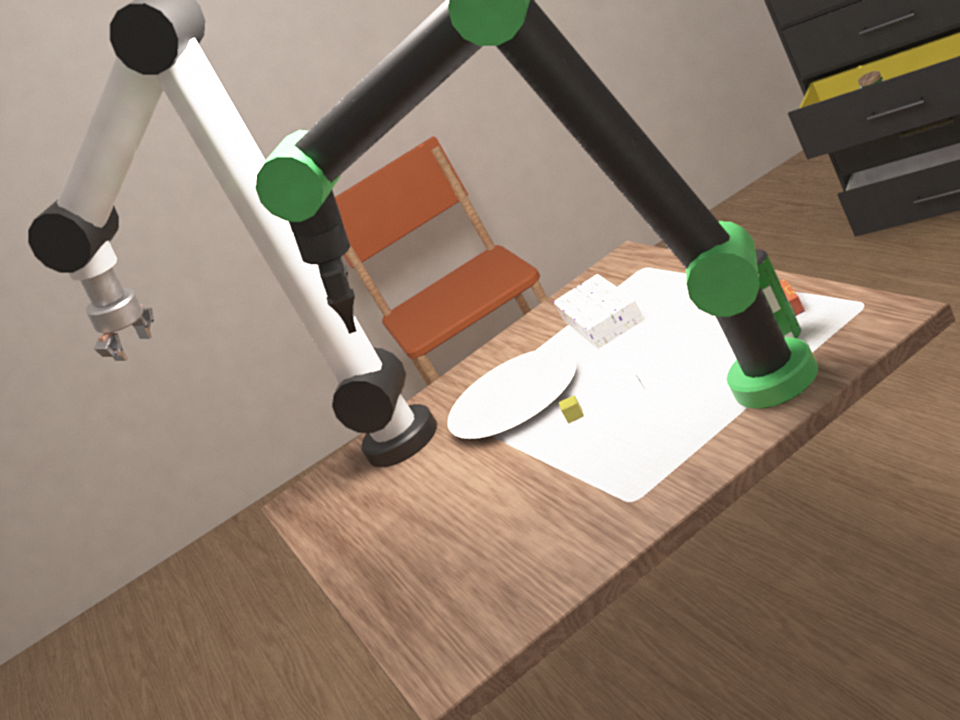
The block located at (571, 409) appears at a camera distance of 1.73 m.
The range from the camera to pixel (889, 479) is 2.53 m.
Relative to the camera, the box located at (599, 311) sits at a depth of 1.92 m.
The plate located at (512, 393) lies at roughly 1.91 m from the camera.
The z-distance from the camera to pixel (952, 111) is 3.06 m.
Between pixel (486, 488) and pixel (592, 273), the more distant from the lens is pixel (592, 273).
